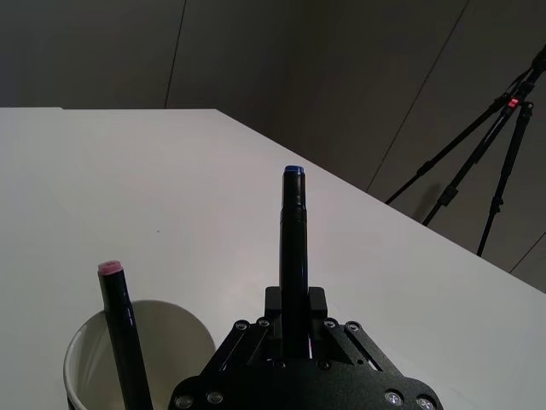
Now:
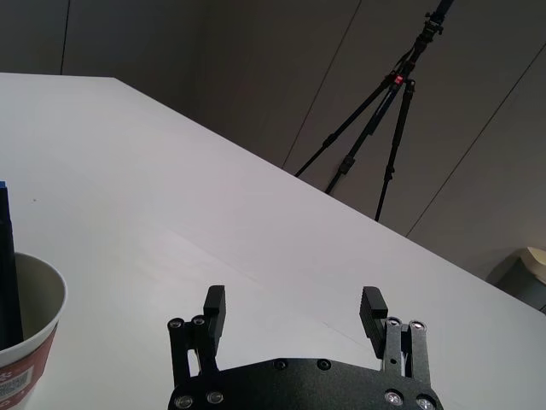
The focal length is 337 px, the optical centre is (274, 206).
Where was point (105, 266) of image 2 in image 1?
[223, 307]
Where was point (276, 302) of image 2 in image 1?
[400, 363]
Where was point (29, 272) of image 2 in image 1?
[175, 326]
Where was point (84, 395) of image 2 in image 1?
out of view
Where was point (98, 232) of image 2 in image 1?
[215, 268]
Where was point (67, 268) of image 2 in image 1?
[189, 306]
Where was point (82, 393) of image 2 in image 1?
out of view
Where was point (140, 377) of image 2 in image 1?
out of view
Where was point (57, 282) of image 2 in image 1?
[202, 339]
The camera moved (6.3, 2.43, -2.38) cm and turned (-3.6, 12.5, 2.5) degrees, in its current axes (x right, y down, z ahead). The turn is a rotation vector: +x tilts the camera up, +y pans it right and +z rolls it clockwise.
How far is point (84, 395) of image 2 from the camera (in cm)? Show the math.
In image 1: out of view, so can't triangulate
Depth ≈ 29.0 cm
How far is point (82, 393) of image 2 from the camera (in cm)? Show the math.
In image 1: out of view, so can't triangulate
Depth ≈ 29.3 cm
